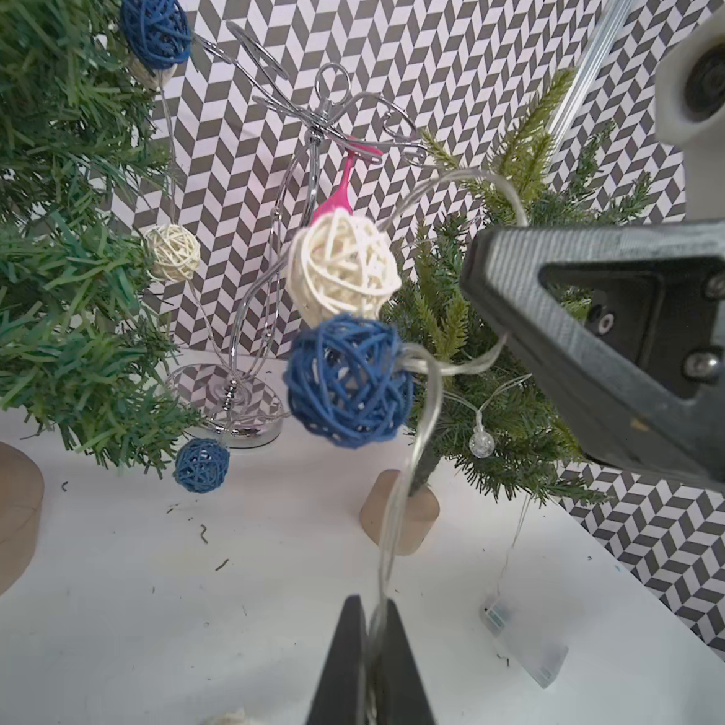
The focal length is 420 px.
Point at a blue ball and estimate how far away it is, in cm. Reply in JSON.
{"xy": [155, 26], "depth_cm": 17.5}
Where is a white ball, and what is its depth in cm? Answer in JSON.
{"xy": [171, 240], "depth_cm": 23.3}
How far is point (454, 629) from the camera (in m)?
0.394
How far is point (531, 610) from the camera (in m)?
0.460
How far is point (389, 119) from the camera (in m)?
0.636
